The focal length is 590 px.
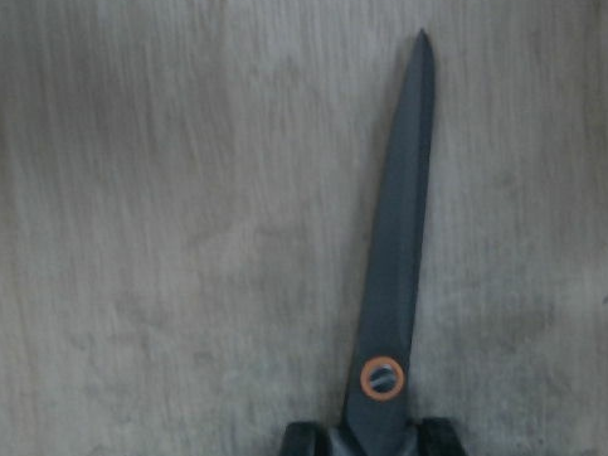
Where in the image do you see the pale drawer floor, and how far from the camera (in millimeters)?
(144, 193), 141 millimeters

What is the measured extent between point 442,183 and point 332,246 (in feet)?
0.10

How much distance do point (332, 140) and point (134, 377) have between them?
7.6cm

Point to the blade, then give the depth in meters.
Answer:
[402, 218], 0.137 meters

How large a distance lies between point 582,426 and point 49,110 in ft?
0.51

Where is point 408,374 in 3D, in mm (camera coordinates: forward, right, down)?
(141, 25, 36)

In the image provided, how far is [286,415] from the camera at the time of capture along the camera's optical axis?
148 millimetres

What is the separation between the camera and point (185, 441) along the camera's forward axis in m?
0.15

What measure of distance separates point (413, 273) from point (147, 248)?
64 millimetres

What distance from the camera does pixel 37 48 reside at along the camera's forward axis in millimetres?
136

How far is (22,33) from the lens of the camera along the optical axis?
0.444ft

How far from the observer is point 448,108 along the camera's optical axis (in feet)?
0.46

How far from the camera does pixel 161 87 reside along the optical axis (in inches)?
5.42

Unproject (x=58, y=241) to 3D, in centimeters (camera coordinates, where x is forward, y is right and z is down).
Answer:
(14.2, -5.9, 0.3)

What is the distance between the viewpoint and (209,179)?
0.14m

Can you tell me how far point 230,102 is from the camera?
13.8cm
